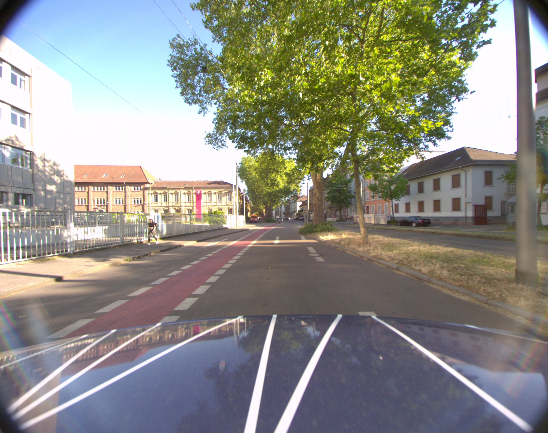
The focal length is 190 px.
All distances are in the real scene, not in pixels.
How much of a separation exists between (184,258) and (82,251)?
527cm

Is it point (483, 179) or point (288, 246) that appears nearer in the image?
point (288, 246)

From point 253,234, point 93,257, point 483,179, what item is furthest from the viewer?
point 483,179

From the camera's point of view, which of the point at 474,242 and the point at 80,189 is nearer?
the point at 474,242

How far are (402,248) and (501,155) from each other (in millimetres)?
35076

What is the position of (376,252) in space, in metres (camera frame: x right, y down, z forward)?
(3.86, 1.28, 7.36)

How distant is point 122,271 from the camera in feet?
22.2

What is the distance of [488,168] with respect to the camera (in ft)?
81.7

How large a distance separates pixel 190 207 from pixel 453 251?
54661 mm

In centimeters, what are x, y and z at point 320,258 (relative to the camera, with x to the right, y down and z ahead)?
(179, 155, 760)

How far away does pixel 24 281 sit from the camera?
551 centimetres

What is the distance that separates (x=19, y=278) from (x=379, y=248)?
12.1 m

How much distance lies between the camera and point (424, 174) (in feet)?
100

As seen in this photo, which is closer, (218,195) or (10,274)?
(10,274)

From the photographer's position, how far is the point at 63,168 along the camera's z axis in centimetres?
2738

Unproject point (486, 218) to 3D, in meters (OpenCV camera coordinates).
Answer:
(27.23, -0.01, 24.79)

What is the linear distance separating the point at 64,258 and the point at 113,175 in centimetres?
5824

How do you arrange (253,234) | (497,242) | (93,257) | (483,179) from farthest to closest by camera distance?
(483,179) > (253,234) > (497,242) > (93,257)

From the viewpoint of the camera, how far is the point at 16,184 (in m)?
21.9

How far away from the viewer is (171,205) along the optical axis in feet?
171

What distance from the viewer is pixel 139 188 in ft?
171

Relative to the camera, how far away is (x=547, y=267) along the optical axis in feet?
17.4

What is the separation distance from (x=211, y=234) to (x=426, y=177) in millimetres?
34158
